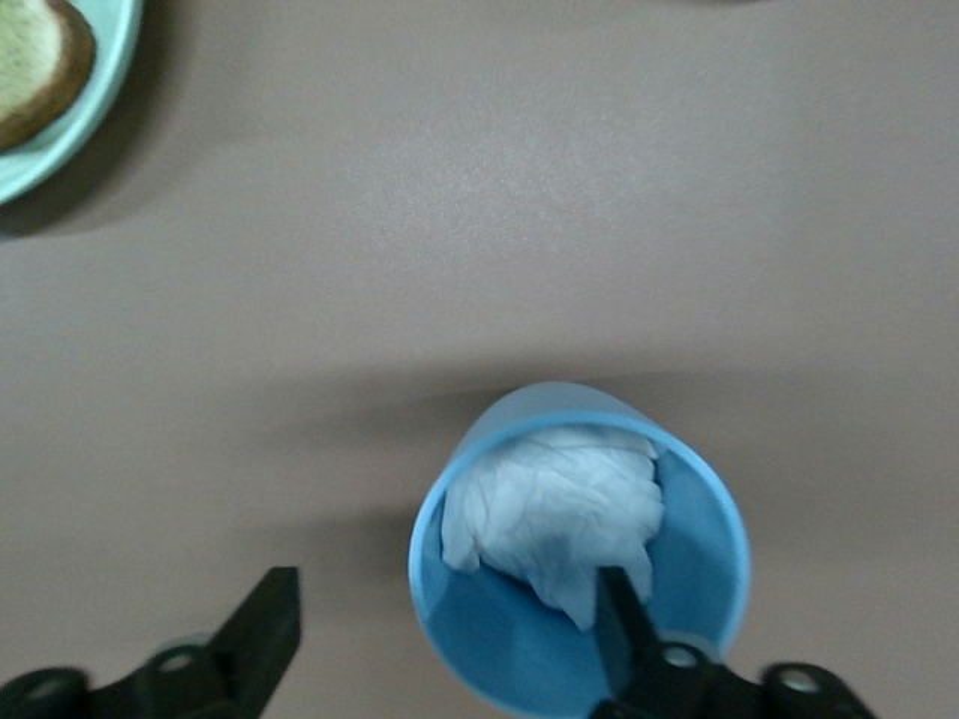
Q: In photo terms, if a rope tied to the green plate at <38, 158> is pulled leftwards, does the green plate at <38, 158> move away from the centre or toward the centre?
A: away from the centre
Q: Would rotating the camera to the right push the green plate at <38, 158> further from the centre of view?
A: yes
